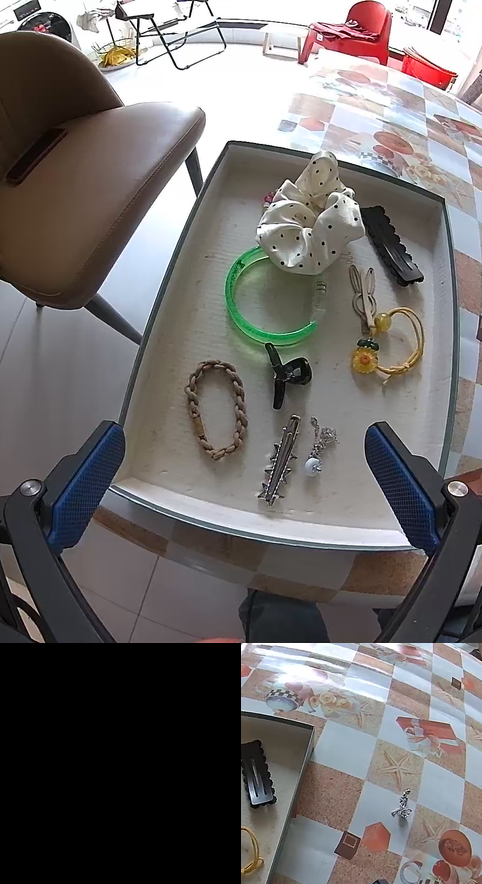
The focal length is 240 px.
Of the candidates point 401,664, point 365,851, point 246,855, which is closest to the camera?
point 246,855

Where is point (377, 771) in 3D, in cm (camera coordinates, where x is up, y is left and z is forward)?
(-0.9, -1.9, 28.3)

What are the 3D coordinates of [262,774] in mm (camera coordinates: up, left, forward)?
(-10, 104, 238)

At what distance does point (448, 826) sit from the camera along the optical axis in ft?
0.901

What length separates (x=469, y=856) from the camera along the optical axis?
0.265m

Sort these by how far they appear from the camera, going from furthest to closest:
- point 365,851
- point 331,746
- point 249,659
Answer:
point 249,659 → point 331,746 → point 365,851

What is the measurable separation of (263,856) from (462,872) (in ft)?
0.757

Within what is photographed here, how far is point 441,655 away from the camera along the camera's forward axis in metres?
0.439

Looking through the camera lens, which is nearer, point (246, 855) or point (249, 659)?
point (246, 855)

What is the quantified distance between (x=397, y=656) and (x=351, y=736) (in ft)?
0.688

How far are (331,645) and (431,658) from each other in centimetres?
18.8

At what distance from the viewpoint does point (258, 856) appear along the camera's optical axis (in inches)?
7.68

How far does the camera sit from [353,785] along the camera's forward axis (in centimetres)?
26.7

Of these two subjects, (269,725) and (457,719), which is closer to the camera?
(269,725)

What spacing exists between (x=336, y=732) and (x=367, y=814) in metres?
0.107

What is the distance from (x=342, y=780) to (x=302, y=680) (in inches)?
6.47

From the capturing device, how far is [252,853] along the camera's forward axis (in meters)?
0.203

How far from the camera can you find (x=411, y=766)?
299 mm

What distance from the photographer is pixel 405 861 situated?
24.2 cm

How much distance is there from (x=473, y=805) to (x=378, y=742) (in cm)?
15.0

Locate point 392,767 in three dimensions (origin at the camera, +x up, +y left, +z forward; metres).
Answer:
(-0.004, -0.037, 0.291)

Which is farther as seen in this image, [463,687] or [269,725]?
[463,687]

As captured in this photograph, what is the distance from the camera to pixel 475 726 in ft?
1.220
